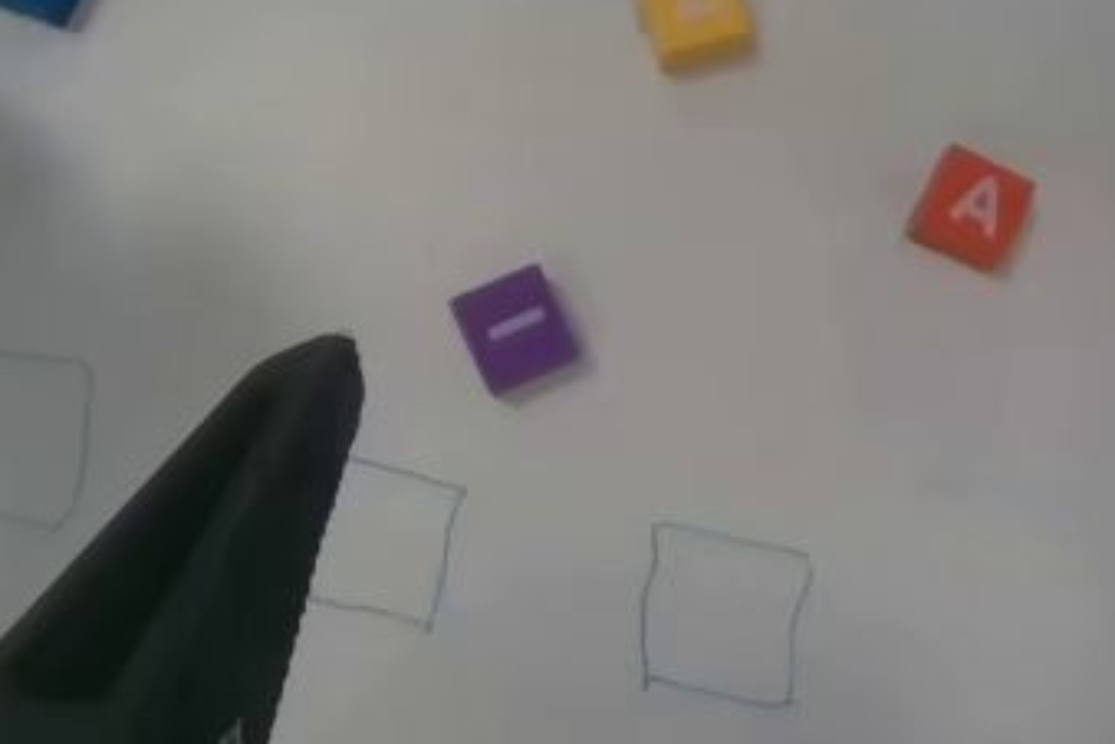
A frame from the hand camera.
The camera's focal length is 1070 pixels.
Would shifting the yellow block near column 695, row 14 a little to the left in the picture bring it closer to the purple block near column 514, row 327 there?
yes
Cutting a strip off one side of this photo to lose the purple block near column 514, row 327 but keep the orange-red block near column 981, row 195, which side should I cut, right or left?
left
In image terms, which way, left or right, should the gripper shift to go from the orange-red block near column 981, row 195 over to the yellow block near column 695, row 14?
left
